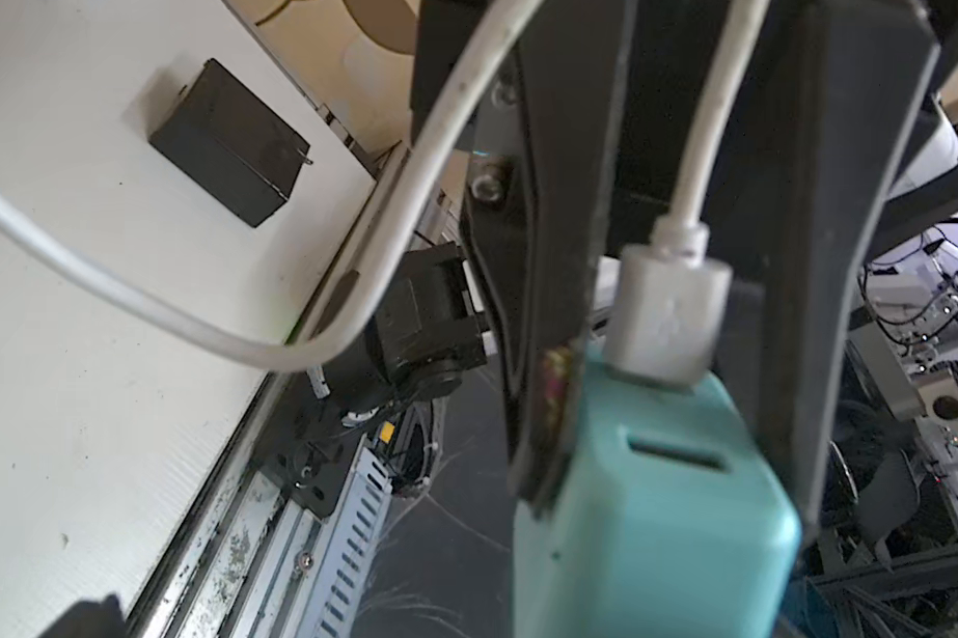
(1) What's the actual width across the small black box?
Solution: ~0.100 m
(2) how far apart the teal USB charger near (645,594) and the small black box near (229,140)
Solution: ~0.466 m
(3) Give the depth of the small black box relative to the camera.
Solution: ~0.502 m
